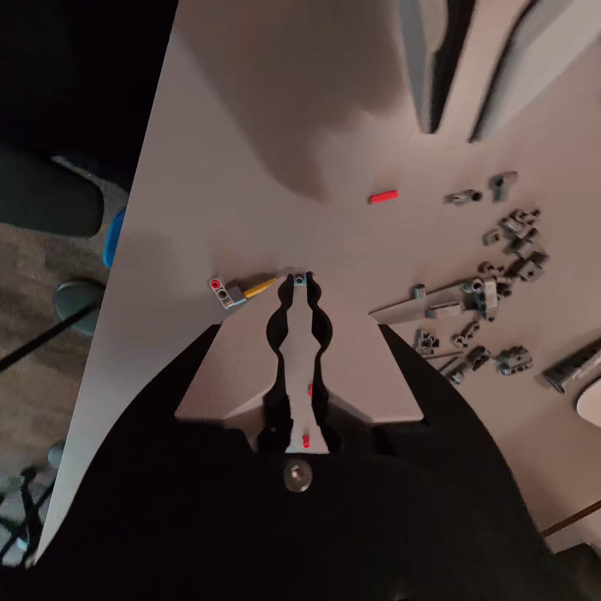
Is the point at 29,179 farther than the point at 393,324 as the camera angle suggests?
Yes

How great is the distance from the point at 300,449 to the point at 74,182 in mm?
361

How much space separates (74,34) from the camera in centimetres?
14.0

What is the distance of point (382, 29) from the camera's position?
11.9 centimetres

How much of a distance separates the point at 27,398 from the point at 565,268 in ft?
6.005

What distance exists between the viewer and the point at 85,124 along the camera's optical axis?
19.1 cm

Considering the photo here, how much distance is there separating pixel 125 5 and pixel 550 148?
25.4cm

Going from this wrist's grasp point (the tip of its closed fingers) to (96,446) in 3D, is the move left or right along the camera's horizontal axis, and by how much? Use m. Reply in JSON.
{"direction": "left", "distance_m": 0.192}

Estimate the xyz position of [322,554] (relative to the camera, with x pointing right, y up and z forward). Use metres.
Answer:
(0.004, -0.040, 0.040)

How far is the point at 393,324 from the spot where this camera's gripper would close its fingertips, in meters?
0.086

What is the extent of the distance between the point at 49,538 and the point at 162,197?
439mm

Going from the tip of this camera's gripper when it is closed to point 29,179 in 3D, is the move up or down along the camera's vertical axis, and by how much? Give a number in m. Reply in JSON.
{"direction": "up", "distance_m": 0.107}

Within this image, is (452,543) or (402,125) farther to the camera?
(402,125)

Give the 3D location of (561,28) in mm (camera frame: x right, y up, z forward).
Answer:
(50, 52, 48)

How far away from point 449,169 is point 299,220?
91mm

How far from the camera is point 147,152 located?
13.6 centimetres

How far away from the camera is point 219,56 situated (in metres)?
0.121

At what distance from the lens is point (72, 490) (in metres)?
0.264

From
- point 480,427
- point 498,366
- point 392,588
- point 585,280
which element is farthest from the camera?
point 498,366

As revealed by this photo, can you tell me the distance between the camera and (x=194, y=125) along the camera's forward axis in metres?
0.132

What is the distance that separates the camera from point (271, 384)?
7.1 cm

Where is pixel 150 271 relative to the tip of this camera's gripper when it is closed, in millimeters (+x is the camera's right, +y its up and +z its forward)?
(-99, 4, 13)

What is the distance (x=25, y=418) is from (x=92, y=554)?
1.848 meters

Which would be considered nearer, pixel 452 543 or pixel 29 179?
pixel 452 543

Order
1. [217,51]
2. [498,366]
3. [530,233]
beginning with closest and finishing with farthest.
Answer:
[217,51] → [530,233] → [498,366]

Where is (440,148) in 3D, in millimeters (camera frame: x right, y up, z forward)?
(78, 85, 141)

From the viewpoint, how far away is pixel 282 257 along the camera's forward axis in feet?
0.539
